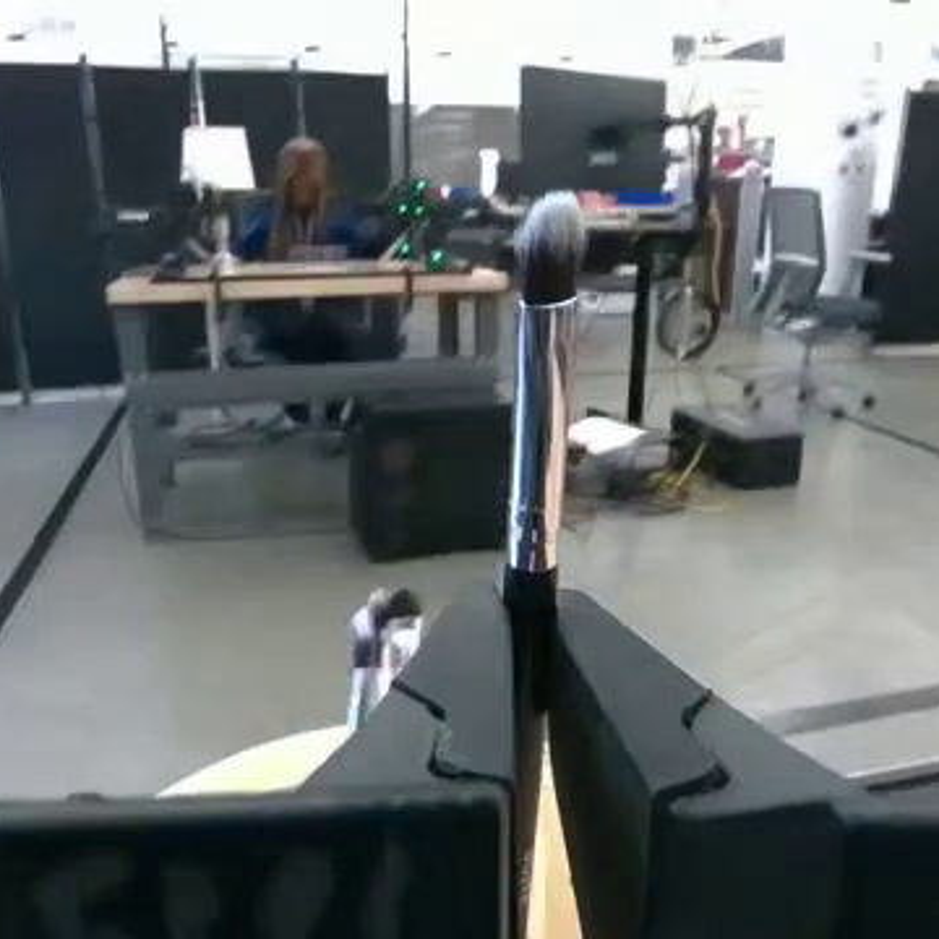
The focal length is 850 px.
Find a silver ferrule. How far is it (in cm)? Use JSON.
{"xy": [546, 324], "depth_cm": 9.3}
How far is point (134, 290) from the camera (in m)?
2.402
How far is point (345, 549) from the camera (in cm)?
267.6
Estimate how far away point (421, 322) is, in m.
3.112
